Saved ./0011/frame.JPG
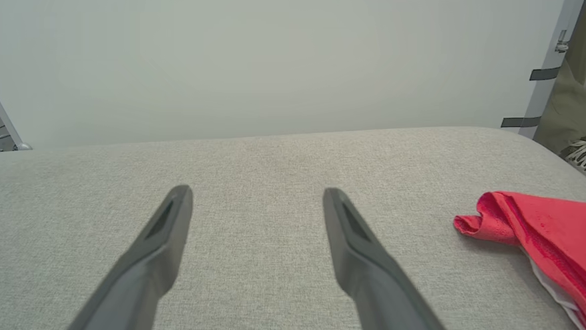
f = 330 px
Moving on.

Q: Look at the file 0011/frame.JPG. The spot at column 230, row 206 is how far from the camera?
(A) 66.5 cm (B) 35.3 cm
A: (B) 35.3 cm
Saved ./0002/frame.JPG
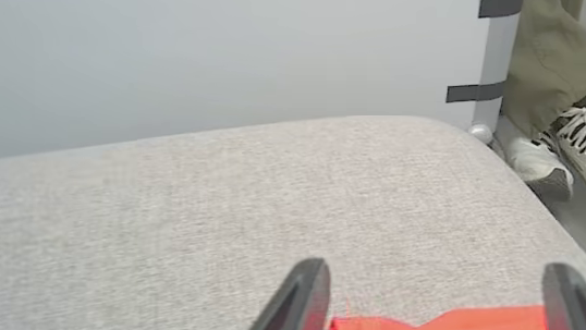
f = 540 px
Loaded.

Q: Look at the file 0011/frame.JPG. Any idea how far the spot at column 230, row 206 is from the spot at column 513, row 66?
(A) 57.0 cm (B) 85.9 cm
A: (A) 57.0 cm
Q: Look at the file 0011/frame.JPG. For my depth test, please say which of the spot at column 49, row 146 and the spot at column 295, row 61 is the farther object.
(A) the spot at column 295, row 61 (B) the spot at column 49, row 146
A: (B) the spot at column 49, row 146
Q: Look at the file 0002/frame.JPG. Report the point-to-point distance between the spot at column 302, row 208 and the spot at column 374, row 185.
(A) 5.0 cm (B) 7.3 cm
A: (A) 5.0 cm
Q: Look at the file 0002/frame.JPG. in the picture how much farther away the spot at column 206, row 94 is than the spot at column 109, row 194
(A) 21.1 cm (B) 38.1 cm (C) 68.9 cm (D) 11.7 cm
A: (A) 21.1 cm
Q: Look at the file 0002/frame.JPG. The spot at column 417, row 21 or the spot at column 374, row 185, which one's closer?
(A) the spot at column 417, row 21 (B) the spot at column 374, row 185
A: (B) the spot at column 374, row 185
